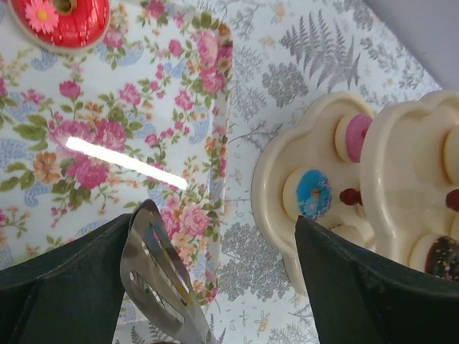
[request] From the wrist camera's view, if the gripper slides left, is it moving away from or toward the pink daisy?
[reply] toward
[request] Should someone behind the camera, looking the same way, grab the pink daisy with their right or left hand to avoid reaching across their body?
[reply] left
[request] To move the floral tray at (87, 134) away from the middle of the image, do I slide it left or right?
[reply] left
[request] Suppose a fan blew on the floral tray at (87, 134) from the side that faces the centre of the picture. Which way would it get pushed, left or right?
[reply] left
